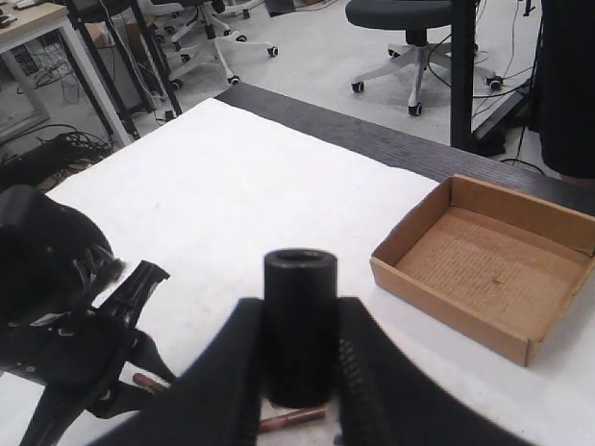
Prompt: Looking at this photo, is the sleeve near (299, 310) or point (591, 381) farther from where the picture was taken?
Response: point (591, 381)

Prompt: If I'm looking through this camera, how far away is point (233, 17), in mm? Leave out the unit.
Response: 3365

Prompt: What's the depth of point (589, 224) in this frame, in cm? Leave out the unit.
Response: 44.0

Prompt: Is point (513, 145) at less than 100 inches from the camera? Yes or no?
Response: Yes.

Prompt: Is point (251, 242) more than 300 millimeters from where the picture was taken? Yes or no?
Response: Yes.

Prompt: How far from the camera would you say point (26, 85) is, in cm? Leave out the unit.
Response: 277.2

